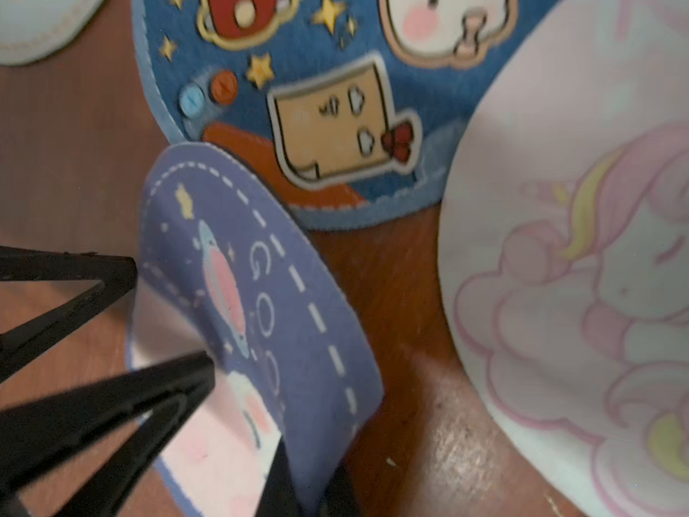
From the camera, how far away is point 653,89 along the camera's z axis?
0.108 m

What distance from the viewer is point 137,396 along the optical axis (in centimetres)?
11.2

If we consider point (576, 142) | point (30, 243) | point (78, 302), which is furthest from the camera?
point (30, 243)

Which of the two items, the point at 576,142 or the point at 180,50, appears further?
the point at 180,50

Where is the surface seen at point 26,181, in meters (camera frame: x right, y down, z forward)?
(-0.163, -0.037, 0.176)

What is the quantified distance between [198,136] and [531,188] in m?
0.122

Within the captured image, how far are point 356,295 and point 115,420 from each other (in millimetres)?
87

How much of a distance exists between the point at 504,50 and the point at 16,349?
216 mm

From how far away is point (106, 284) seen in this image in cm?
15.5

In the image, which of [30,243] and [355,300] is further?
[30,243]

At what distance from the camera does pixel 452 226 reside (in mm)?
125

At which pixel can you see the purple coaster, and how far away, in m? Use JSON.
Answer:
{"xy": [257, 284], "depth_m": 0.100}

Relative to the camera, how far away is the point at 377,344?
138mm

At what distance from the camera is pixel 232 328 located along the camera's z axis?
0.418 ft

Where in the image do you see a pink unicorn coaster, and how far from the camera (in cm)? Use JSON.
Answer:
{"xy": [660, 263], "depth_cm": 11.3}

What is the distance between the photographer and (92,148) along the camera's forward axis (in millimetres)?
161

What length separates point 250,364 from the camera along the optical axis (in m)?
0.122

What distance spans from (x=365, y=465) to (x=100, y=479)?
0.307 ft

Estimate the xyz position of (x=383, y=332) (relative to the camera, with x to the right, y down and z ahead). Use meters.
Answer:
(0.013, 0.025, 0.137)
